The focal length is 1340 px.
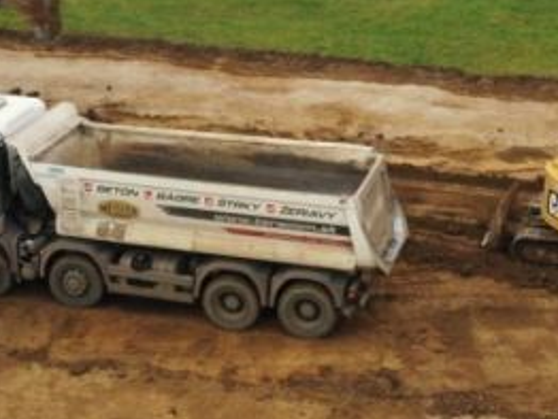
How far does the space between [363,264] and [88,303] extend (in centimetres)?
394

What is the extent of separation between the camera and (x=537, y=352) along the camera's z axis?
17347 millimetres

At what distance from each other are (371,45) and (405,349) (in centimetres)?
1411

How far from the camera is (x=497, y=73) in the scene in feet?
93.0

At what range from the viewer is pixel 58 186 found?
17744mm

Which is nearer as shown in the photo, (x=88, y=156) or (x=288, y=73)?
(x=88, y=156)

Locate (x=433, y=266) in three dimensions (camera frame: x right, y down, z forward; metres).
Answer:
(2.23, 0.83, 19.67)

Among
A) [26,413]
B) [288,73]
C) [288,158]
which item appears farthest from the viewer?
[288,73]

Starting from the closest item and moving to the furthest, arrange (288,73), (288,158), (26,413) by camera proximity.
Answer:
(26,413)
(288,158)
(288,73)

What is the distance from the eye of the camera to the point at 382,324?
18.1 m

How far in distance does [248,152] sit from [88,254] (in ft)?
9.32

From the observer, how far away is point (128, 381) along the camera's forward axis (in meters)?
16.6

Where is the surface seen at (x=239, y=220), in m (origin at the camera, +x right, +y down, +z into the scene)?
(-0.51, 0.13, 17.17)

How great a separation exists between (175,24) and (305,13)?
3.31 meters

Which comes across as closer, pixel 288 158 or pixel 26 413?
pixel 26 413

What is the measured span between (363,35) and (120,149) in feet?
42.1

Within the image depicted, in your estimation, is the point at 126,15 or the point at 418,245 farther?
the point at 126,15

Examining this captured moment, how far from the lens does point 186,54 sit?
30.1m

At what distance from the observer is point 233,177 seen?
1894 centimetres

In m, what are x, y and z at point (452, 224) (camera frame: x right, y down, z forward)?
(2.68, 0.23, 21.06)

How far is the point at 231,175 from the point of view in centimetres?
1900

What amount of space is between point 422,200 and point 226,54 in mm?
9377

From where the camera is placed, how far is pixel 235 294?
17643 millimetres
